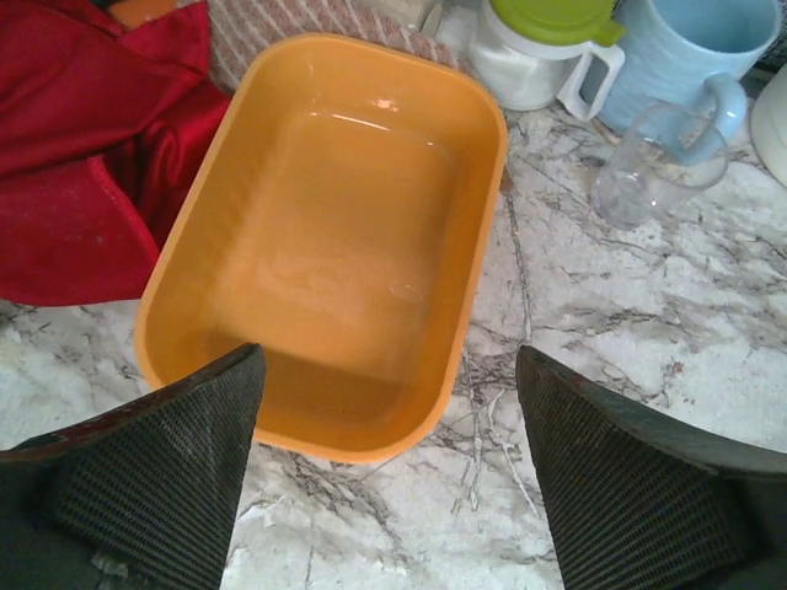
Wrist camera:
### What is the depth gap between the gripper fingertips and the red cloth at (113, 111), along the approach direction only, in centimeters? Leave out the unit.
21.9

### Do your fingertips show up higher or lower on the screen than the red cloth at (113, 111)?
Lower

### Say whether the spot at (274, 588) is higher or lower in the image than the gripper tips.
Lower

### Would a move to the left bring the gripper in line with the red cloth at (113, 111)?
Yes

